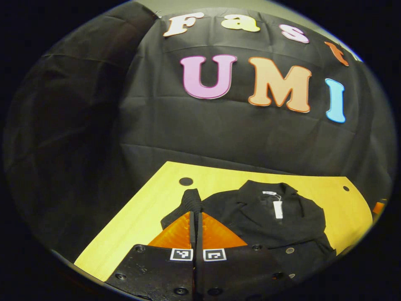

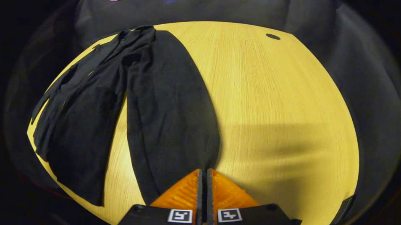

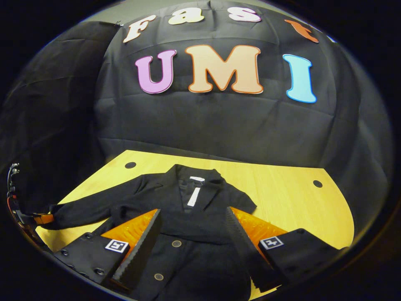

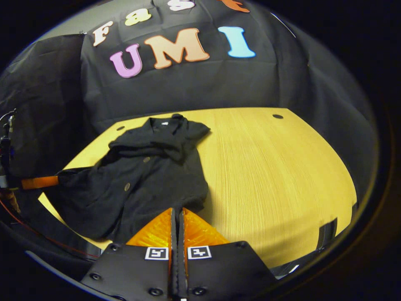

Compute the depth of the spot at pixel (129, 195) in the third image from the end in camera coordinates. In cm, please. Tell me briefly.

That's 11.7 cm.

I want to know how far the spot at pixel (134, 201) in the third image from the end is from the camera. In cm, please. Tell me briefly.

Roughly 11.5 cm from the viewpoint.

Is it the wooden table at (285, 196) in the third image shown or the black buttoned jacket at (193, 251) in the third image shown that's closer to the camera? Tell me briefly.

The black buttoned jacket, by the look of it.

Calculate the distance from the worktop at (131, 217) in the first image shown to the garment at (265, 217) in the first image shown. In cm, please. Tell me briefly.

It's about 34.7 cm.

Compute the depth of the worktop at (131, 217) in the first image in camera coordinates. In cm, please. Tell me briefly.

Around 26.8 cm.

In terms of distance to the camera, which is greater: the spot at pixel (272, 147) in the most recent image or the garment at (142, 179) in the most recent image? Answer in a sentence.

My answer is the spot at pixel (272, 147) in the most recent image.

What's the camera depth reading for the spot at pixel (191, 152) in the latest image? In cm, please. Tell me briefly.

The depth is 35.9 cm.

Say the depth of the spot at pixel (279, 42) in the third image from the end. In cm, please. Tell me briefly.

Depth: 34.5 cm.

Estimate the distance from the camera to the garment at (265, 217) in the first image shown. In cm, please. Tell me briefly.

27.0 cm.

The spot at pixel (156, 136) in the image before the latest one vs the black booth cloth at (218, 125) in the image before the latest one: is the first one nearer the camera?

no

